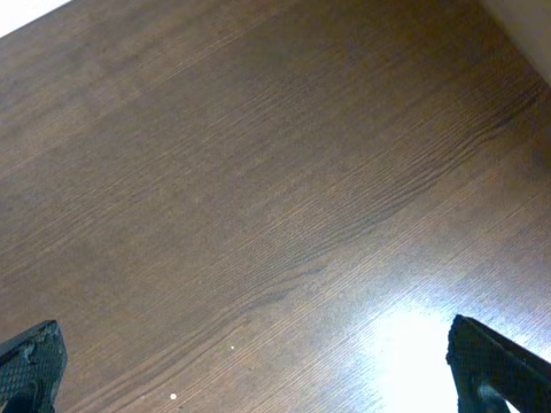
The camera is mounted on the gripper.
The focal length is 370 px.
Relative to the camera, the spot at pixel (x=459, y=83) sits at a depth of 19 inches.
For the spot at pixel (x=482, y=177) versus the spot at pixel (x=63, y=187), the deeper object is the spot at pixel (x=482, y=177).
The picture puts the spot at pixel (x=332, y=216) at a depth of 16 inches.
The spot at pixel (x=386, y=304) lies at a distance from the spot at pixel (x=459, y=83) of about 11 inches.
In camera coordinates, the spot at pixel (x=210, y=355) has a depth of 15 inches.
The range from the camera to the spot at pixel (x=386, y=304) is 16 inches.
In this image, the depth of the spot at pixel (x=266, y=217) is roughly 16 inches.
